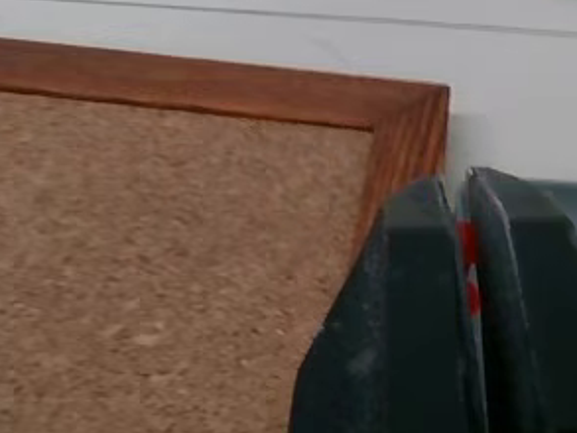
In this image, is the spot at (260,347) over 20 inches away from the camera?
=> Nope
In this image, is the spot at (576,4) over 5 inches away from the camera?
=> Yep
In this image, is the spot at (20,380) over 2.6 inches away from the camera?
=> Yep
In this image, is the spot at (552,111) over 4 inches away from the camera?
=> Yep
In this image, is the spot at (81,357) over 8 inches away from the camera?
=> Nope
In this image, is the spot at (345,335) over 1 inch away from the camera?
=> Yep
